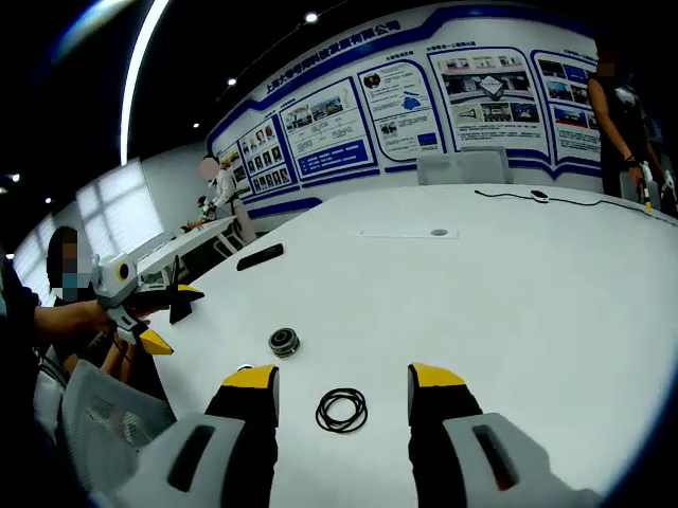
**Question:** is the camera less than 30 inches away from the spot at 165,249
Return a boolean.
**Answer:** false

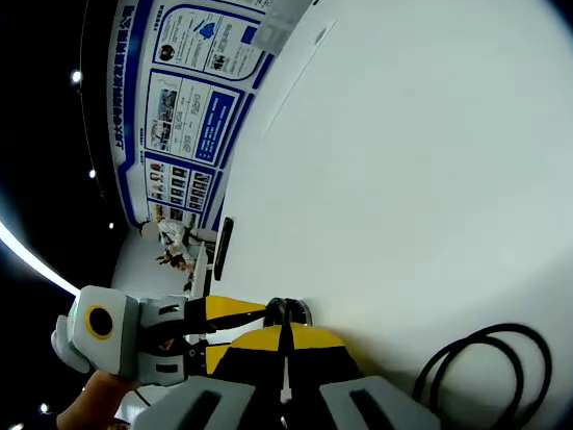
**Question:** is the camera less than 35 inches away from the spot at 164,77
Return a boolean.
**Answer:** false

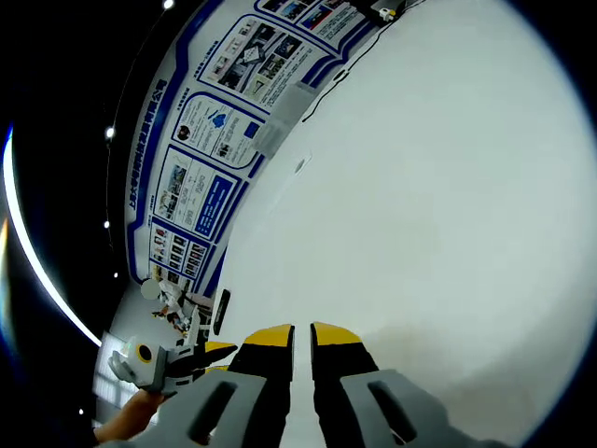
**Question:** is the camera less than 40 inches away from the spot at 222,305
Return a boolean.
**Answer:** true

